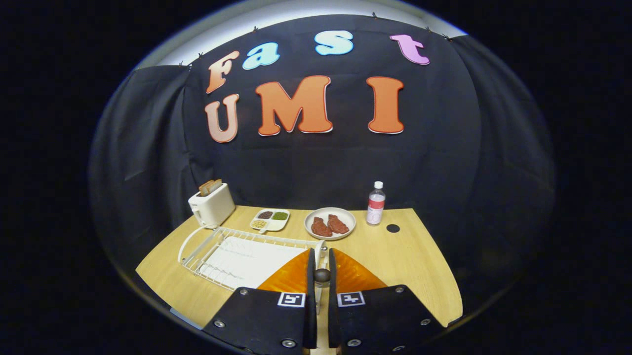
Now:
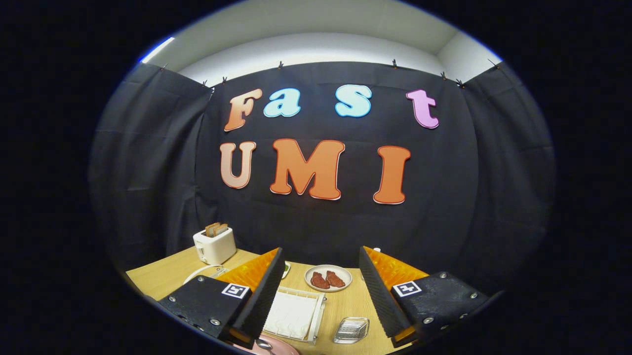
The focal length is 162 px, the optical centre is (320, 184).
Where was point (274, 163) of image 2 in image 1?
[259, 107]
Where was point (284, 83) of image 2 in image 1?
[261, 40]
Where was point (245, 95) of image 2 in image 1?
[222, 59]
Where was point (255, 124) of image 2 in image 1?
[236, 79]
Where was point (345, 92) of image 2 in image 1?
[325, 36]
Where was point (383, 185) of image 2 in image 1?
[378, 114]
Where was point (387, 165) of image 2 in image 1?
[379, 95]
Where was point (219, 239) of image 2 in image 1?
[214, 196]
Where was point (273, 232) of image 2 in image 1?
[270, 179]
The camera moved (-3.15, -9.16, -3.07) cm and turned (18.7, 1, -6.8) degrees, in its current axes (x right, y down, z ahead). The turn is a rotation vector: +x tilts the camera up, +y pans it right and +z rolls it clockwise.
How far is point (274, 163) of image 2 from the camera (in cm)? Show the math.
Same point in image 1: (259, 107)
Lens distortion: too large to triangulate
Depth ≈ 76.0 cm
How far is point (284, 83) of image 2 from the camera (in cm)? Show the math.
Same point in image 1: (261, 40)
Lens distortion: too large to triangulate
Depth ≈ 74.5 cm
